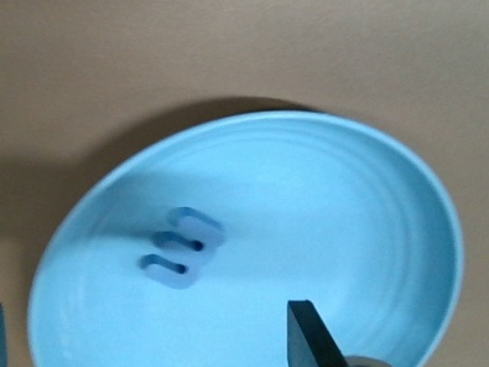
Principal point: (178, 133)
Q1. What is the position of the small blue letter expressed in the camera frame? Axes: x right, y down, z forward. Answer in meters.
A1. 0.002, 0.050, 0.212

